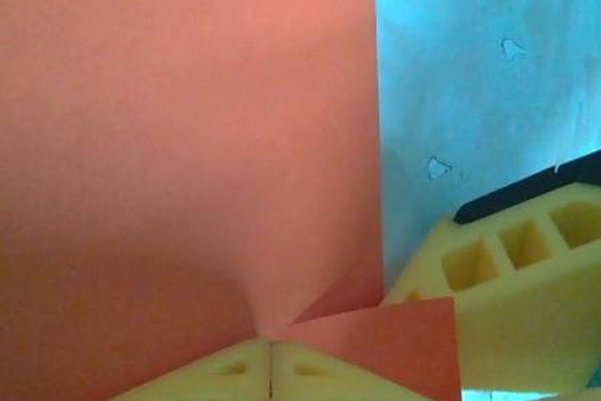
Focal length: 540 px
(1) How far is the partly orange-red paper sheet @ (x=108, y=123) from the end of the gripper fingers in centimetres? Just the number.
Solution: 5.1
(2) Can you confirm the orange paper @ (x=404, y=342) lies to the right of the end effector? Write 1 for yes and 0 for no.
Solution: 1
